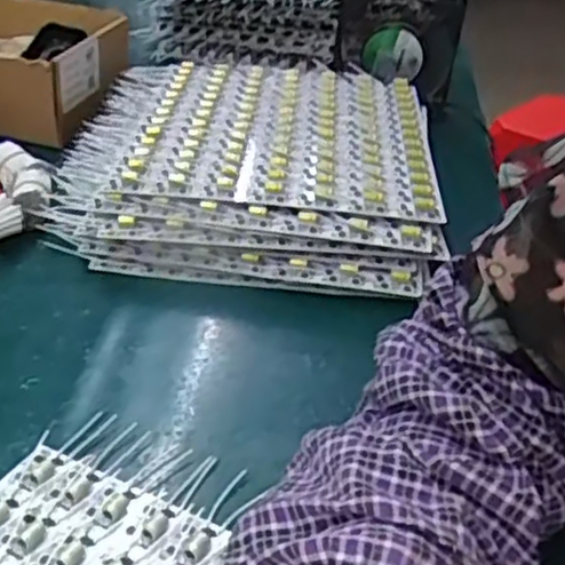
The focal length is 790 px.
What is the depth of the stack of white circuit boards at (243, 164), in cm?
68.7
